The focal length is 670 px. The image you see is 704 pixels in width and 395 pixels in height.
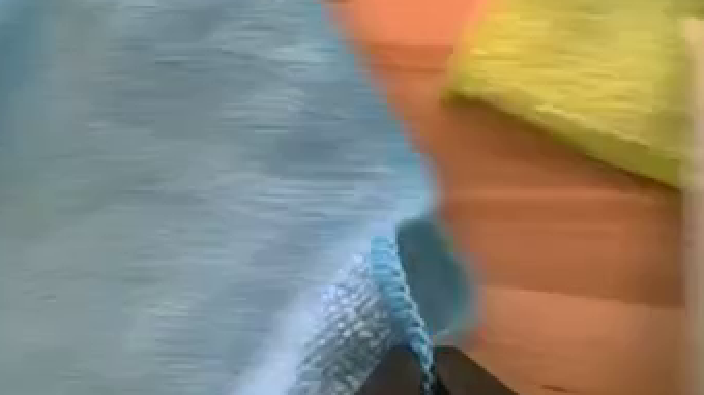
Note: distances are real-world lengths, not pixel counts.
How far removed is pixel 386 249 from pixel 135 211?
0.068m

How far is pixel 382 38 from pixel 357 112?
20 millimetres

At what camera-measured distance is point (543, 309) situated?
139 mm

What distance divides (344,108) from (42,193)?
0.279ft

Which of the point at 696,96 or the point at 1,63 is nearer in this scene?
the point at 696,96

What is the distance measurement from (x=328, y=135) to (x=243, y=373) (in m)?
0.058

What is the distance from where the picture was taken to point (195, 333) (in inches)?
6.16

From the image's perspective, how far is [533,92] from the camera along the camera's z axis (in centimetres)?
14.7

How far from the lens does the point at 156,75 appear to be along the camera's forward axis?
17.3cm

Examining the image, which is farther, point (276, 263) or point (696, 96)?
point (276, 263)

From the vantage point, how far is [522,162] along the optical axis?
0.147m

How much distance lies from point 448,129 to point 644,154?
0.138 feet

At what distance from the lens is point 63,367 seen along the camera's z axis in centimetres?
16.5

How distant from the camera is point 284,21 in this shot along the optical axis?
166 mm

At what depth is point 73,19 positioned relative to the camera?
0.596 feet

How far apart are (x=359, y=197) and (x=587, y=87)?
54 millimetres

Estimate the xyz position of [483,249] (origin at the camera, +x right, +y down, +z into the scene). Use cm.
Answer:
(2.9, 1.1, 14.5)

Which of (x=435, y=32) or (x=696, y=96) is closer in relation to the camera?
(x=696, y=96)

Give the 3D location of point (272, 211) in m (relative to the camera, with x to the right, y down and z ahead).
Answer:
(-0.018, 0.004, 0.157)

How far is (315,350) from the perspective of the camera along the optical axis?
0.137m

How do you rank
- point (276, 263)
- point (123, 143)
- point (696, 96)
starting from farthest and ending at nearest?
point (123, 143) → point (276, 263) → point (696, 96)

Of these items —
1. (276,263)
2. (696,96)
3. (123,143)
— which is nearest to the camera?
(696,96)

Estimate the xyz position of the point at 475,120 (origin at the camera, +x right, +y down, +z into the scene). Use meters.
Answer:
(0.028, -0.017, 0.152)
